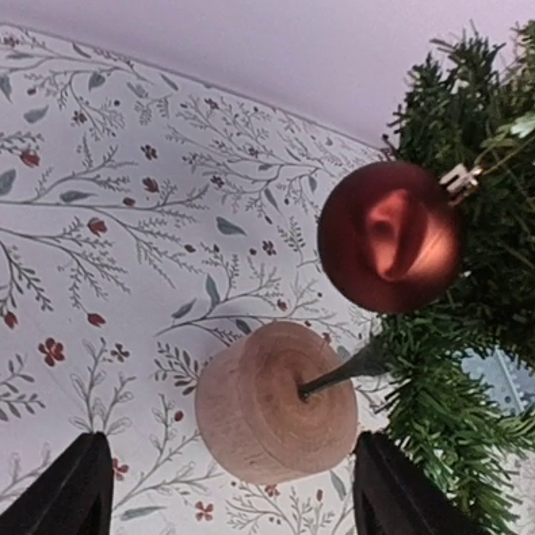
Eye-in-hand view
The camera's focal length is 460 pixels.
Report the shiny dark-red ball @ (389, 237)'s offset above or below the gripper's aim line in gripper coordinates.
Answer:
Up: 32 millimetres.
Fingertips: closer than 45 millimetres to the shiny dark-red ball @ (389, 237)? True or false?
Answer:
False.
